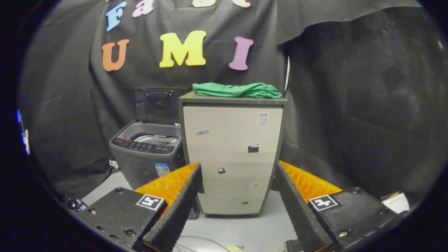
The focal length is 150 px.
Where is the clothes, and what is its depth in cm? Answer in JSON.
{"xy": [237, 90], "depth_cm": 56.0}
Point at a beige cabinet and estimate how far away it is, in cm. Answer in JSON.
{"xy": [232, 155], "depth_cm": 54.5}
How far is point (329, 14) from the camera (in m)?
0.402
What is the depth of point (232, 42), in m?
1.037
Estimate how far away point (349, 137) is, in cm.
51.5
